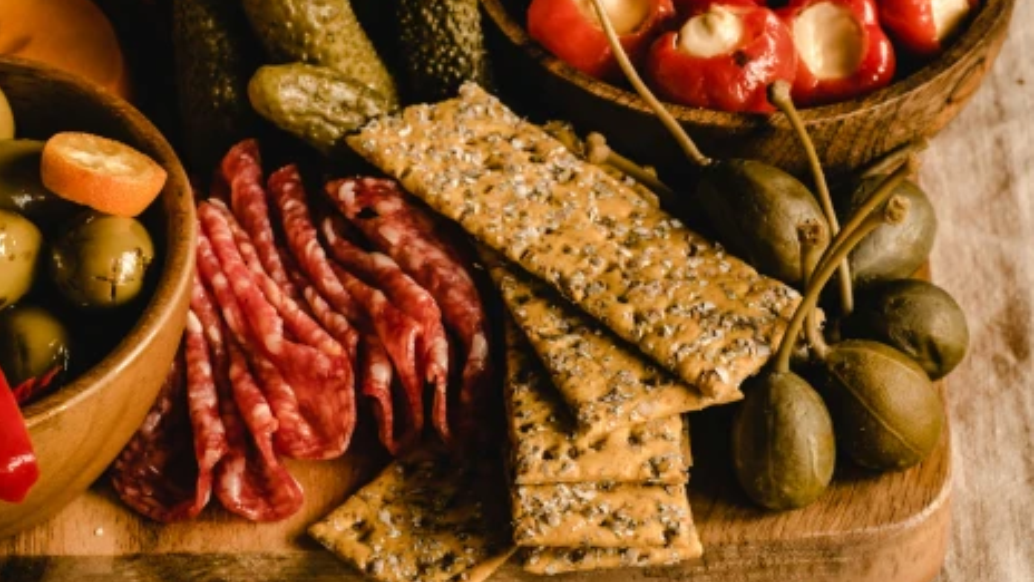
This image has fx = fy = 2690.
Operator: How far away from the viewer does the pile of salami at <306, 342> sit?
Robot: 52.5 centimeters
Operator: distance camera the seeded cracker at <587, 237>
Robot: 52.5 centimeters
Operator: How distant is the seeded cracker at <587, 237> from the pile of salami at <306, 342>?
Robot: 5.9 centimeters
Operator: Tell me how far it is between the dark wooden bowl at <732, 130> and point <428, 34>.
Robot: 6.8 centimeters
